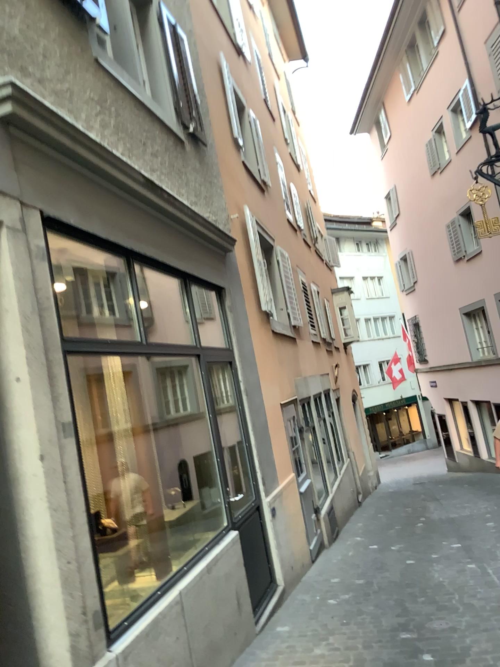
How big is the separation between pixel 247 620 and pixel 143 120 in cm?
408

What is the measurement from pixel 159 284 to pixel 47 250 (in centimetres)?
171

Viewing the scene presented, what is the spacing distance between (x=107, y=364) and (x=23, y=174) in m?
1.84

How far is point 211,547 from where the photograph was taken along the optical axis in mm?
4074

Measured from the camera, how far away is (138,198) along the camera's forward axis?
159 inches

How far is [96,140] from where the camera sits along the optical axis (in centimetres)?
350

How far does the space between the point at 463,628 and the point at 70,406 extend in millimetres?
3224

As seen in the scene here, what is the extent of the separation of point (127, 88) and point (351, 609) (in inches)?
179

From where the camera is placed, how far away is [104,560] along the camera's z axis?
2855mm

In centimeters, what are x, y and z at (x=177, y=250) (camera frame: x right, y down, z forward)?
(-62, -68, 466)

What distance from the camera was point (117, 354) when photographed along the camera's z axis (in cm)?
332

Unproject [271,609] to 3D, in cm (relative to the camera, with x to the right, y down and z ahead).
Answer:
(18, 246, 490)

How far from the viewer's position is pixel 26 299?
2613 millimetres

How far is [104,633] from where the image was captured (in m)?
2.67

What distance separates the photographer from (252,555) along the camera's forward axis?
4.76m

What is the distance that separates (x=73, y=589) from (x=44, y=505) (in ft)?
1.33

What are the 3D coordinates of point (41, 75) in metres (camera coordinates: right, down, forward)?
(-1.19, -1.46, 3.15)

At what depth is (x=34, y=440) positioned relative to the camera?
8.25 ft
